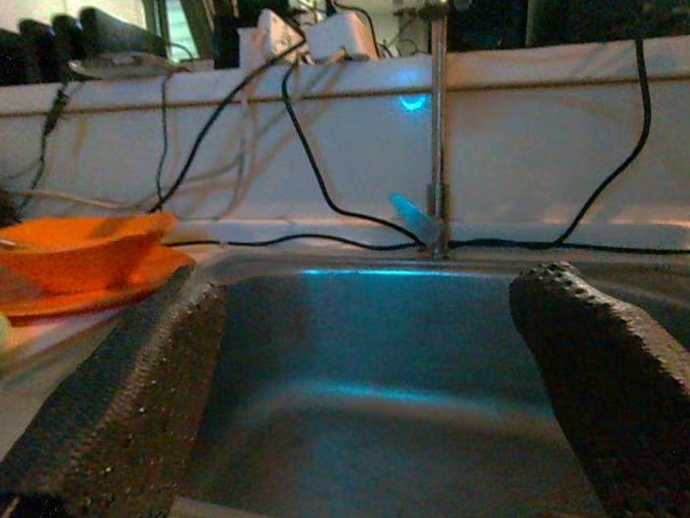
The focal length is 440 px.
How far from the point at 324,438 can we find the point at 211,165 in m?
0.382

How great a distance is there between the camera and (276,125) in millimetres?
565

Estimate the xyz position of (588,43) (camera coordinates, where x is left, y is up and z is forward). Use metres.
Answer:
(-0.255, 0.225, 0.451)

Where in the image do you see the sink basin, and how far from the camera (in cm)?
[378, 411], 49.6 cm

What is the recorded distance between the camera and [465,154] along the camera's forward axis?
1.710ft

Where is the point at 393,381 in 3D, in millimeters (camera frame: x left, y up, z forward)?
(-56, -141, 506)

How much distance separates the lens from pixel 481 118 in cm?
50.4

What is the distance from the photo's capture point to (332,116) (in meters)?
0.542

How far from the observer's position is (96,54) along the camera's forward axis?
645 millimetres

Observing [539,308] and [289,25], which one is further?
[289,25]

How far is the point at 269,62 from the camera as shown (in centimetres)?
53.2

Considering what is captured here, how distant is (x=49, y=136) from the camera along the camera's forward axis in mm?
648

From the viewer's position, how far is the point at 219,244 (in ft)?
1.991

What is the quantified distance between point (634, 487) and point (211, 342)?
0.075m

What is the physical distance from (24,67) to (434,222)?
0.703 m

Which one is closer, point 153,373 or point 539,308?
point 153,373

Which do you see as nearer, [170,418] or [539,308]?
[170,418]

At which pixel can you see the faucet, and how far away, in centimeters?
[437, 127], 47.9 centimeters

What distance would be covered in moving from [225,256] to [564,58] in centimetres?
44.7
